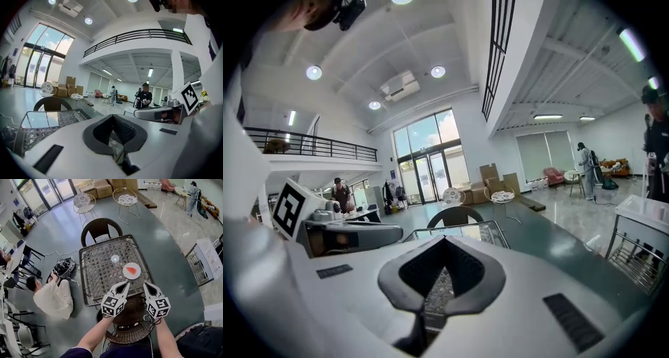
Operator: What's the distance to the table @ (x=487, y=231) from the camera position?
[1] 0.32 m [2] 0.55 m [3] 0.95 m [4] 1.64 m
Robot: 2
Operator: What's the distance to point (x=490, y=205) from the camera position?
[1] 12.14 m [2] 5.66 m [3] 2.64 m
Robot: 3
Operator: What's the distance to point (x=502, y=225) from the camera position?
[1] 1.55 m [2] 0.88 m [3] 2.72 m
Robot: 1
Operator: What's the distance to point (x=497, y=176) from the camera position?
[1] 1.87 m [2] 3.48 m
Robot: 2
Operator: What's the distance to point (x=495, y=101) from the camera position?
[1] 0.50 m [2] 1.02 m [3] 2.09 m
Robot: 3
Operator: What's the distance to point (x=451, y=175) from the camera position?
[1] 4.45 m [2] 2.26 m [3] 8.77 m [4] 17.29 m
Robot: 1
